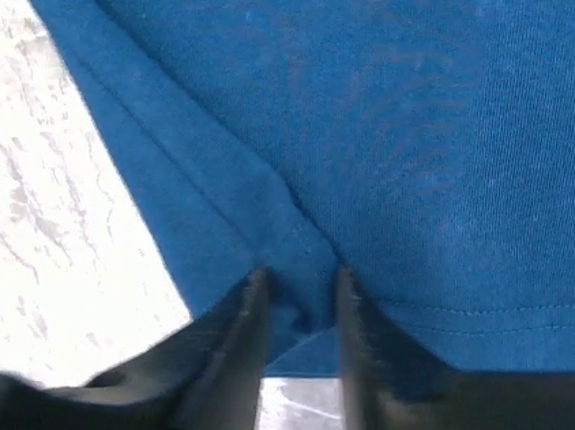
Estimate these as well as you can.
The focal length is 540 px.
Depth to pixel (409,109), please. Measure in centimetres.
~13.0 cm
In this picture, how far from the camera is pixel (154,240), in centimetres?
~15.4 cm
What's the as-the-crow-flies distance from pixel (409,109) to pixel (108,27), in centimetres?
~7.6 cm
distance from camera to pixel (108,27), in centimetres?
~13.2 cm
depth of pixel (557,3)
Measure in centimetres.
~11.7 cm
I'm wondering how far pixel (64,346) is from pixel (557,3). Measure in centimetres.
~17.2 cm
